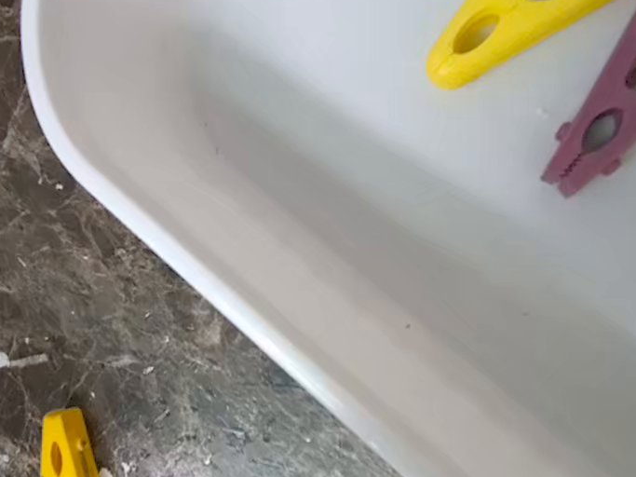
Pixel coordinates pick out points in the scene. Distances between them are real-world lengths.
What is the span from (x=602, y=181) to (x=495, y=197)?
0.027m

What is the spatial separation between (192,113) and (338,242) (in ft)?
0.210

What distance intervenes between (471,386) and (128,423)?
0.394 ft

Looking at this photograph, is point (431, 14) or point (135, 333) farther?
point (135, 333)

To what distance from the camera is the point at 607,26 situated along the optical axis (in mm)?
182

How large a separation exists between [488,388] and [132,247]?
12.6cm

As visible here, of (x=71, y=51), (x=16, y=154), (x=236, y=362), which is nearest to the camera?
(x=71, y=51)

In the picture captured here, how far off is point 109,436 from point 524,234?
15.5 centimetres

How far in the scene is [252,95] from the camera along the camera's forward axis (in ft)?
0.680

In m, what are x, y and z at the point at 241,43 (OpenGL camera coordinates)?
(-0.026, 0.059, -0.209)

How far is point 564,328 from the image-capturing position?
0.182 metres

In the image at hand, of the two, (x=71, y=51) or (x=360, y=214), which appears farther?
(x=360, y=214)

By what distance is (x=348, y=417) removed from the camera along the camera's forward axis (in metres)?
0.131

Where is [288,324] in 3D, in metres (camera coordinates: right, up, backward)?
(-0.007, -0.019, -0.142)

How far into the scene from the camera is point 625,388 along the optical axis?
0.177m

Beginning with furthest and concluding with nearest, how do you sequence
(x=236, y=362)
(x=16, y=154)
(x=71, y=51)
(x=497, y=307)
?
(x=16, y=154)
(x=236, y=362)
(x=497, y=307)
(x=71, y=51)

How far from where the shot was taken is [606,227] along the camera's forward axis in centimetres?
18.0

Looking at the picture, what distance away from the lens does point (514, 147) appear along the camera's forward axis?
187 millimetres

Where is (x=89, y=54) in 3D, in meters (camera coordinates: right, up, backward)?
(-0.065, 0.048, -0.173)

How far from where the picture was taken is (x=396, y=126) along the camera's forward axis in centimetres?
19.5

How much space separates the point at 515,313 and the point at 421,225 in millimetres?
35

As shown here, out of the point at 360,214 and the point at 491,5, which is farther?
the point at 360,214

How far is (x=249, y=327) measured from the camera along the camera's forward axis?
0.136m
